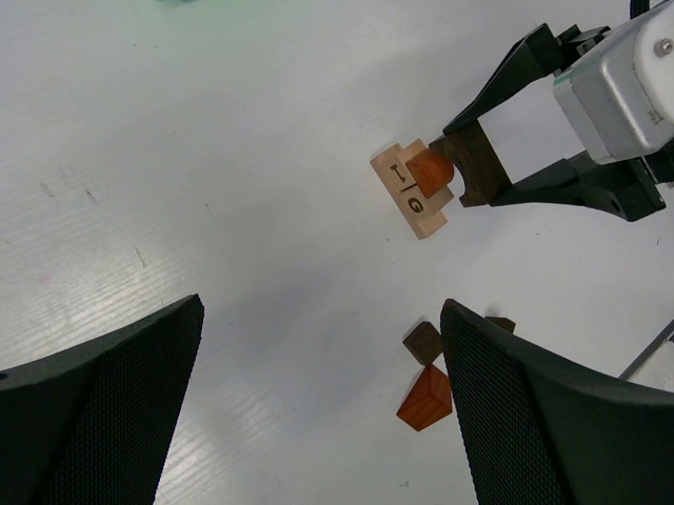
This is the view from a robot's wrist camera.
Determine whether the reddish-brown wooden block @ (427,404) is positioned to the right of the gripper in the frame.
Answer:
Yes
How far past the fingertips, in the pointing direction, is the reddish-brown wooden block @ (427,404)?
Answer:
0.048 m
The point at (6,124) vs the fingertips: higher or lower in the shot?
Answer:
Higher
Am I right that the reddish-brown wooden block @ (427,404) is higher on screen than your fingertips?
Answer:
No
